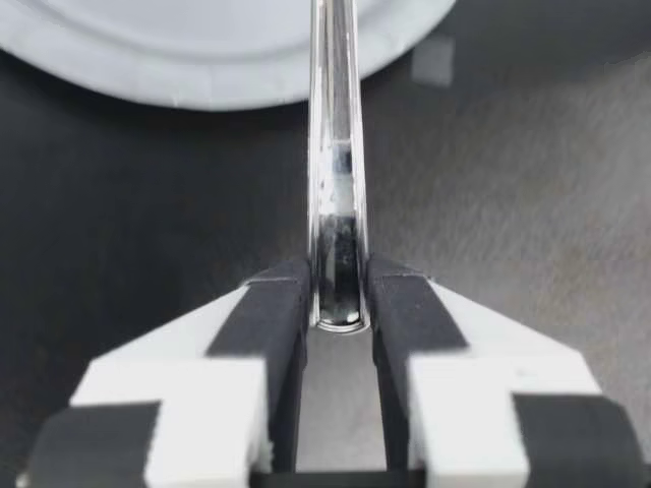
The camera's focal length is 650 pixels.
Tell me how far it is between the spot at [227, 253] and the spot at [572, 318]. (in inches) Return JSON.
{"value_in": 5.9}
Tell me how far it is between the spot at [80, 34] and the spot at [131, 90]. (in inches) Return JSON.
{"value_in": 1.1}
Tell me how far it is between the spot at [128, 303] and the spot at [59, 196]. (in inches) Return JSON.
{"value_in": 1.8}
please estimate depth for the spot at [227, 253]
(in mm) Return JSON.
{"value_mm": 243}
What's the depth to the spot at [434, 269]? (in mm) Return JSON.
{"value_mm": 265}
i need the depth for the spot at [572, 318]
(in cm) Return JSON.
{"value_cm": 27.9}
